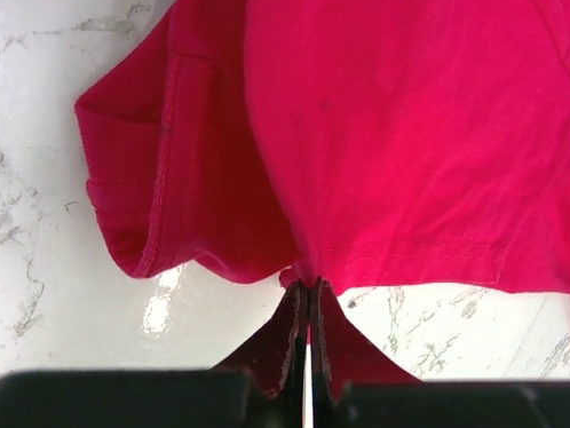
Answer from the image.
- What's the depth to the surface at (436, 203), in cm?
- 20.5cm.
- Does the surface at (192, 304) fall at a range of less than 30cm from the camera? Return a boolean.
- True
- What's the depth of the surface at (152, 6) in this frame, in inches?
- 5.6in.
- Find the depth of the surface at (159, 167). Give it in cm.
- 14.2cm.
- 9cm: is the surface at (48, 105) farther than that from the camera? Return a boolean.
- True
